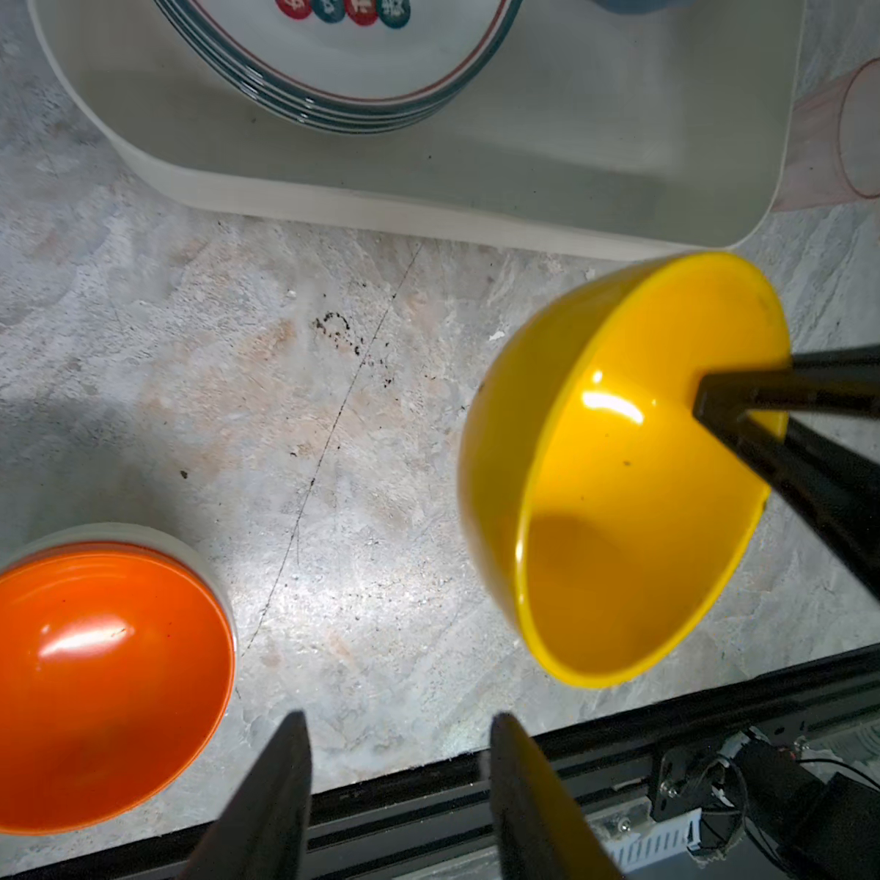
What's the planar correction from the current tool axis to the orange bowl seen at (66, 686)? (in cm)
It's 14.2 cm to the left and 9.4 cm down.
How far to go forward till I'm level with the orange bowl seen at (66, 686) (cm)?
About 9.0 cm along the axis.
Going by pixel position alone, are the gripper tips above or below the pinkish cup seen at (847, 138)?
The gripper tips appear below the pinkish cup seen at (847, 138) in the frame.
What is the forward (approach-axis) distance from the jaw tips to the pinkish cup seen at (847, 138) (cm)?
About 27.3 cm along the axis.
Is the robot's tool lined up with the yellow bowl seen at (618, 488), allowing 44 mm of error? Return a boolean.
false
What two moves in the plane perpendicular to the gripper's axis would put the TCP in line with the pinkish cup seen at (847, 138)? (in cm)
To center the pinkish cup seen at (847, 138) on the tool axis, the gripper moves 26.9 cm to the right and 11.3 cm up.
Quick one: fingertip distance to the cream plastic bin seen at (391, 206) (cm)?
19.0 cm.
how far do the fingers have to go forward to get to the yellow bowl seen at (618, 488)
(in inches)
Still 3.6 in.
